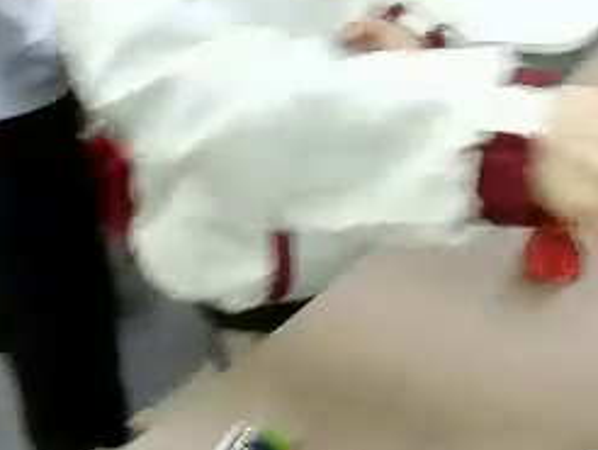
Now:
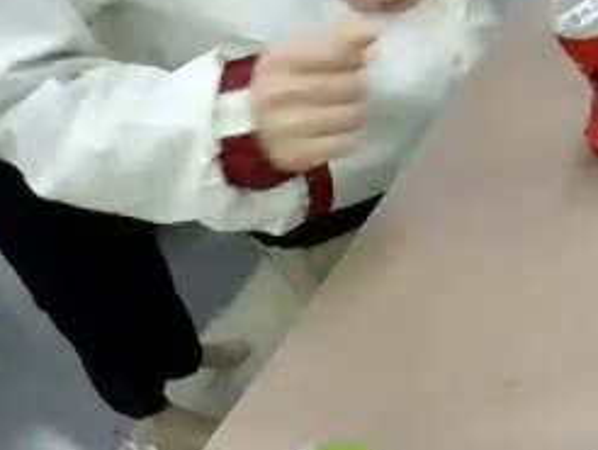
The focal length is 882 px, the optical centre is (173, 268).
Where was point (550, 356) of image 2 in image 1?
[453, 411]
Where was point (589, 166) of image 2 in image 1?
[516, 285]
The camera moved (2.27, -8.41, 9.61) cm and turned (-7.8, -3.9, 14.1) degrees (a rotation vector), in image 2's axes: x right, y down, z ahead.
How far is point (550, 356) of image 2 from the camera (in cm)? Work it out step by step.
Match in image 1: (453, 411)
Lens distortion: too large to triangulate
Depth ≈ 46.8 cm
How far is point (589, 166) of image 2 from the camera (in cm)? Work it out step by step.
Match in image 1: (516, 285)
Lens distortion: too large to triangulate
Depth ≈ 55.4 cm
